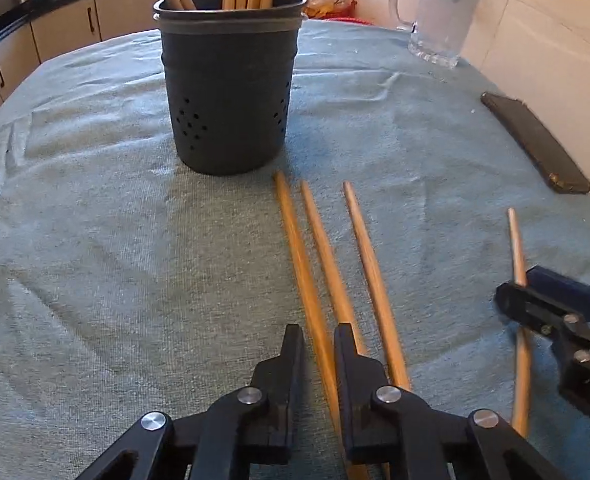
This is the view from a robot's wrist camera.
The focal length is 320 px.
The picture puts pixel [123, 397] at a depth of 10.8 centimetres.
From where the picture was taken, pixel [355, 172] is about 19.8 centimetres away.
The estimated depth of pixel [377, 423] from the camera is 6.6 centimetres.
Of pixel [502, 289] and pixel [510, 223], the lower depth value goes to pixel [502, 289].
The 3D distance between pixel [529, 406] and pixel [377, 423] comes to 11.4 centimetres.
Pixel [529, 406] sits 11.0 centimetres from the camera.
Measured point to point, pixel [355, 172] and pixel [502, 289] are 11.5 centimetres apart.
